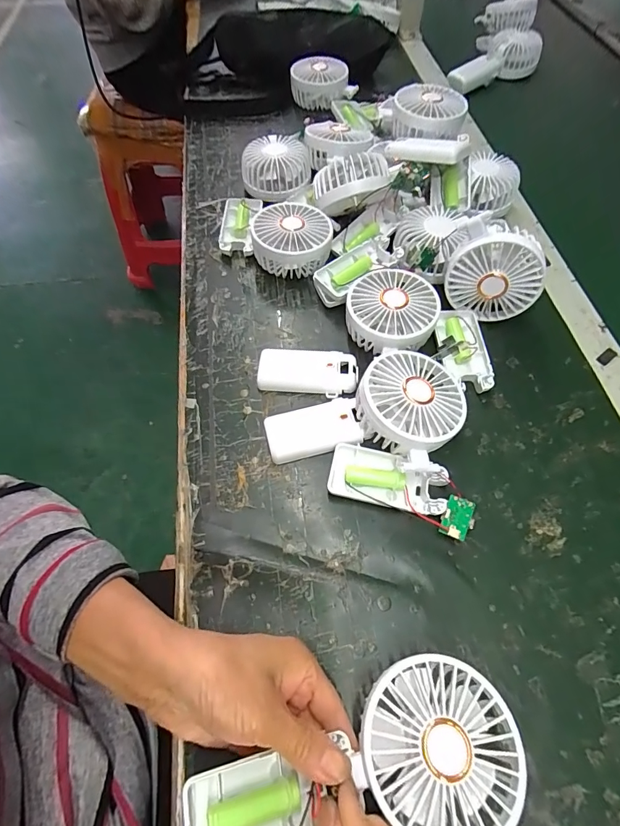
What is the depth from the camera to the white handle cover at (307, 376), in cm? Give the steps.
Edges: (257, 371), (358, 376)
Physical span parallel to the image plane ≈ 9.7 cm
Span in the image = √((358 - 257)² + (376 - 371)²) = 101 px
Focal length ≈ 400 px
Depth = focal length · physical span / span in the image = 400 · 9.7 / 101 = 38.4 cm
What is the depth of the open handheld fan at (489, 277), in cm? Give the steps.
Edges: (445, 272), (547, 271)
Physical span parallel to the image plane ≈ 9.3 cm
Span in the image = √((547 - 445)² + (272 - 271)²) = 102 px
Depth = focal length · physical span / span in the image = 400 · 9.3 / 102 = 36.5 cm
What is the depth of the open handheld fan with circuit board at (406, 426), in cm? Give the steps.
Edges: (436, 360), (383, 507)
Physical span parallel to the image plane ≈ 12.8 cm
Span in the image = √((436 - 383)² + (507 - 360)²) = 156 px
Depth = focal length · physical span / span in the image = 400 · 12.8 / 156 = 32.8 cm
